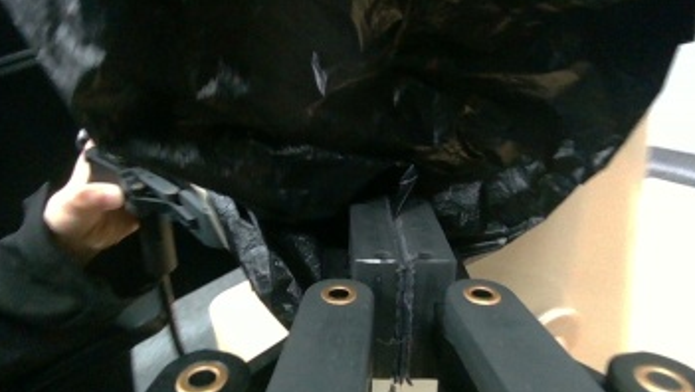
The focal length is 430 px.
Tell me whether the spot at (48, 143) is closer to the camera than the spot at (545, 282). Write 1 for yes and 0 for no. 0
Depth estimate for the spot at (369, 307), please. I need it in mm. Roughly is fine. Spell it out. seventy-two millimetres
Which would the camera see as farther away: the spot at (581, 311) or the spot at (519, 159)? the spot at (581, 311)
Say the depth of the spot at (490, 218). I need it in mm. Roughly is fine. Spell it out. one hundred thirty-five millimetres
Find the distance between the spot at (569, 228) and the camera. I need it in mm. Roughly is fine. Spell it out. one hundred eighty-six millimetres
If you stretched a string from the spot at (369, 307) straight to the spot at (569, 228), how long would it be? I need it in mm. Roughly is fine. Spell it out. one hundred forty-six millimetres
